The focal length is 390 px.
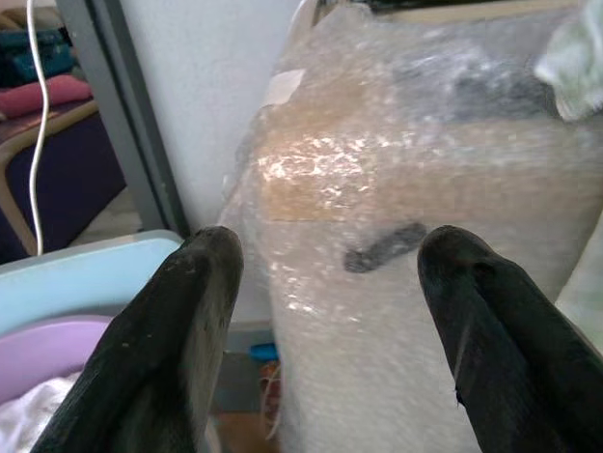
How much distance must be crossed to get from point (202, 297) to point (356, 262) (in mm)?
175

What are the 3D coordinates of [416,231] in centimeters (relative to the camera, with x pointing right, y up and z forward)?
(6.3, -0.3, 21.5)

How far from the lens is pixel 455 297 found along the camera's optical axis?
0.081 metres

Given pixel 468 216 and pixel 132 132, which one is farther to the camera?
pixel 132 132

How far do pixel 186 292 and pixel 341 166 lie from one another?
14.9 centimetres

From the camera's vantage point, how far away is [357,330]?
262 millimetres

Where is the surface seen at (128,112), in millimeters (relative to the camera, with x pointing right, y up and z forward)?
(-294, 194, 666)

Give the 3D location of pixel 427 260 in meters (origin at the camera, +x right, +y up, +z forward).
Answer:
(0.032, -0.008, 0.098)

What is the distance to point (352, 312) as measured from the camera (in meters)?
0.256

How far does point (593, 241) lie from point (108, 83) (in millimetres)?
672

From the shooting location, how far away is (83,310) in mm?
475

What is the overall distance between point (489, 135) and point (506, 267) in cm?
12.9

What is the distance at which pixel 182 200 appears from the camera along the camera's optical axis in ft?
2.629

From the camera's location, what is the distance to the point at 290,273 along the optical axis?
0.829 ft

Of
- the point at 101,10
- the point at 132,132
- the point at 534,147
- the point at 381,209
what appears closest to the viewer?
the point at 534,147

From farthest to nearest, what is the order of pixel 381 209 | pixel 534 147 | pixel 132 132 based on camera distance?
pixel 132 132
pixel 381 209
pixel 534 147

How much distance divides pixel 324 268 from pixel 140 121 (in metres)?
0.558

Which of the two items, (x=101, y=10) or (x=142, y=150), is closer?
(x=101, y=10)

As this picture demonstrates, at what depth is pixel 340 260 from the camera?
0.239 m

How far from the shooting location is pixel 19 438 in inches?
15.69

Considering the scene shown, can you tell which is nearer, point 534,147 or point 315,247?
point 534,147

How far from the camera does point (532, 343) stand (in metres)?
0.061

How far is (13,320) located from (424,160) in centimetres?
49.4
